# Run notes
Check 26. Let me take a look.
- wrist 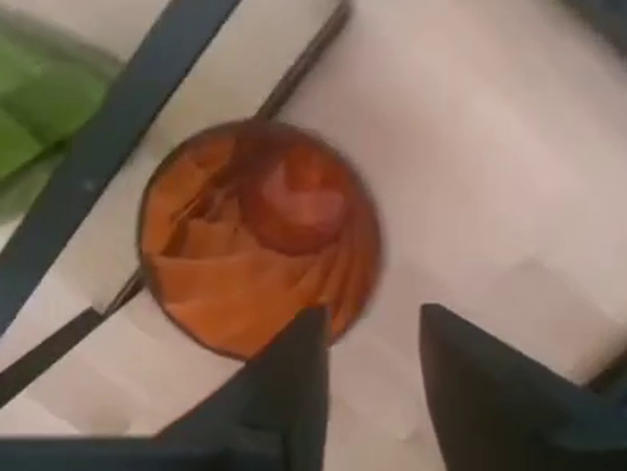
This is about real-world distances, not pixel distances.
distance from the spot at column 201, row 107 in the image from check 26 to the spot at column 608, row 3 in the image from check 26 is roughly 19.6 cm
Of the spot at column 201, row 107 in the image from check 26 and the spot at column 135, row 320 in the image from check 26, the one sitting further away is the spot at column 135, row 320 in the image from check 26.
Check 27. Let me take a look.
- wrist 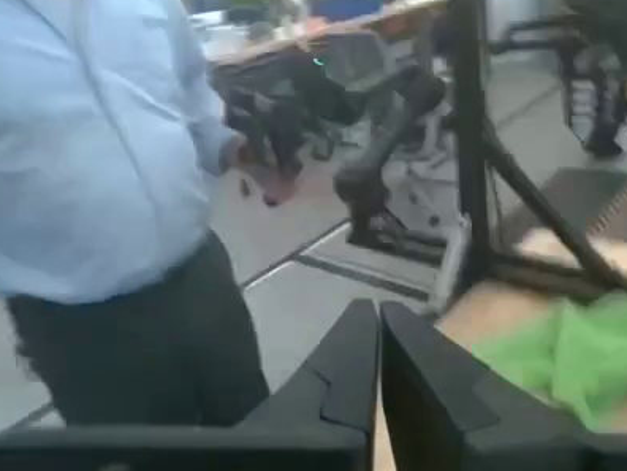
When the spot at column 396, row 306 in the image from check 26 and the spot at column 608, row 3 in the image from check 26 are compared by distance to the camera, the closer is the spot at column 608, row 3 in the image from check 26.
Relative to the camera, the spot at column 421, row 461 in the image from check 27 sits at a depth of 7.3 cm.
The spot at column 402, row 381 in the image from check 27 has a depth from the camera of 8.1 cm.
